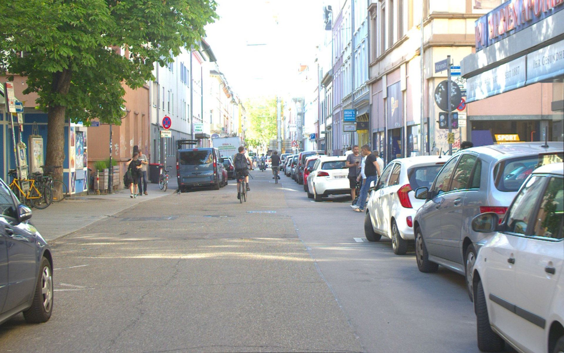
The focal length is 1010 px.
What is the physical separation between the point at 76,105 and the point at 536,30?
19199 millimetres

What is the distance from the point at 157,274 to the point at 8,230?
208 inches

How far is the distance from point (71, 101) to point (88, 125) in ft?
14.0

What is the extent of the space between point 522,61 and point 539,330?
1115 centimetres

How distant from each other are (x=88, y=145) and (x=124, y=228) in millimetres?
15390

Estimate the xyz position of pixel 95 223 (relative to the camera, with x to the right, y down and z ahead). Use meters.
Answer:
(-4.22, 1.13, 22.95)

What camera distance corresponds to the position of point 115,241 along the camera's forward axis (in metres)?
18.0

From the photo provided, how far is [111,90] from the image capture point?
106ft

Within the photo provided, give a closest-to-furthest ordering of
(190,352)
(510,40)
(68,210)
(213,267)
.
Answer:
(190,352), (213,267), (510,40), (68,210)

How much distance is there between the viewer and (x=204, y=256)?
49.1 feet

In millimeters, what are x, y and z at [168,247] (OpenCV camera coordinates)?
(-1853, 1231, 16709)

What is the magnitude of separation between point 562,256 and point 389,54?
139 feet

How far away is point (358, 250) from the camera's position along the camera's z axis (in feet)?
52.9

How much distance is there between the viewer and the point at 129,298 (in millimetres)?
10816

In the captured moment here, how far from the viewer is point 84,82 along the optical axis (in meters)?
32.2

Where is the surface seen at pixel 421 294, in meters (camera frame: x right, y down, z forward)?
(1.55, 1.33, 11.09)

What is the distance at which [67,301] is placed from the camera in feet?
35.0

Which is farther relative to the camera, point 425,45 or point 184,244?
point 425,45

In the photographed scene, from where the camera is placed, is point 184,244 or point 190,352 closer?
point 190,352

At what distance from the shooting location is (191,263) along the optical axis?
14.0 meters

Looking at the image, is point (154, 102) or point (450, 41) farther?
point (154, 102)

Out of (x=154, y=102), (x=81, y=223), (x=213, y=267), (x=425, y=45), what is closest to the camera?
(x=213, y=267)

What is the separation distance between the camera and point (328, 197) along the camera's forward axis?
3371 centimetres
